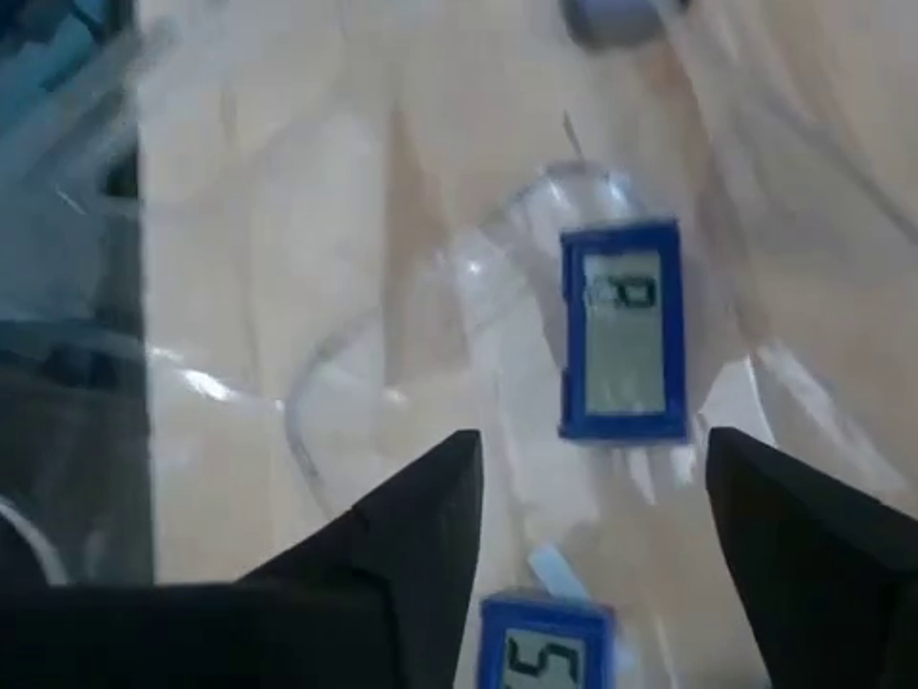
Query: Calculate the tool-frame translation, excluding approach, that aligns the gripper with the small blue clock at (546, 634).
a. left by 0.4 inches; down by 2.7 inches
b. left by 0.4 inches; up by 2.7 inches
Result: a
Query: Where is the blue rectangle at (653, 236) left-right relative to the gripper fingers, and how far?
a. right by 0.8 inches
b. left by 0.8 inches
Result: a
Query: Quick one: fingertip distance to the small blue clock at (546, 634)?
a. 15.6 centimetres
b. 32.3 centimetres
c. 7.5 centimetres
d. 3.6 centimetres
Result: c
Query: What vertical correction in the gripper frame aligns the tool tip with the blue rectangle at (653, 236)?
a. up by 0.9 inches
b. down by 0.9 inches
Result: a
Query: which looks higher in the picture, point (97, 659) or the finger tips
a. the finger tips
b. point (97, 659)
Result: a
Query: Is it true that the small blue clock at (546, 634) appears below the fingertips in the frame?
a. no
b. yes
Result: b
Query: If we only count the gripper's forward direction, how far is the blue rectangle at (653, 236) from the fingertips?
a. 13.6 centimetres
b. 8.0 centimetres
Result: b
